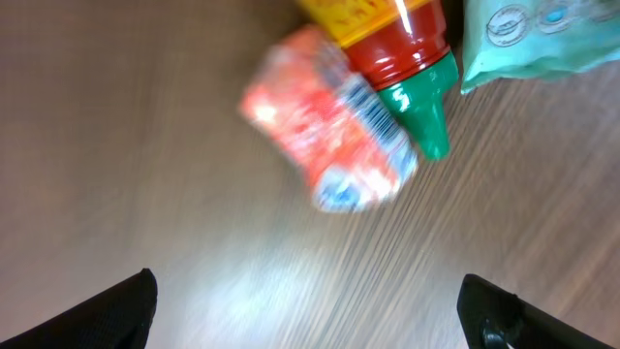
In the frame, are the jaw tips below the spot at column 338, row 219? Yes.
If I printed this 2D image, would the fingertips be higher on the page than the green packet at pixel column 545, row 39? No.
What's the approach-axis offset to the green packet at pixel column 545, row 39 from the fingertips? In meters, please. About 0.075 meters.
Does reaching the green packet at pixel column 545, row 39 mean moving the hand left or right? Right.
